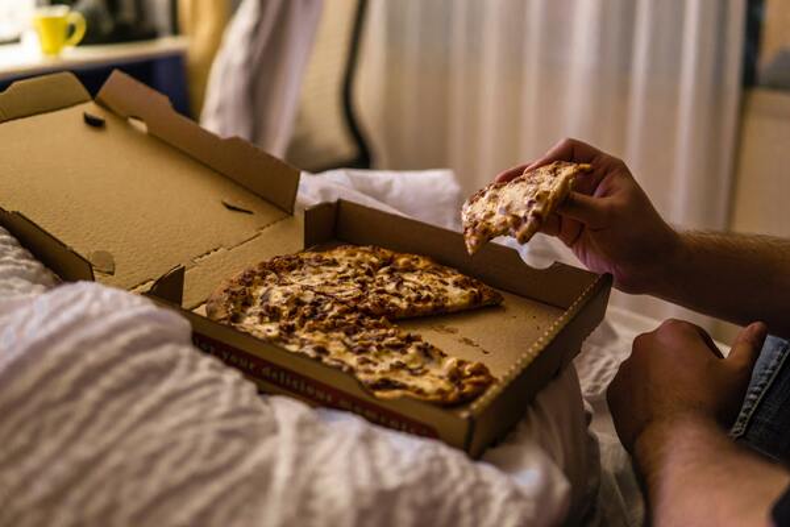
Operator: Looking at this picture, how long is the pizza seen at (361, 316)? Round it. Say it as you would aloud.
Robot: twenty-seven centimetres
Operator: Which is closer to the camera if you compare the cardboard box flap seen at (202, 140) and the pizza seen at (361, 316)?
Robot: the pizza
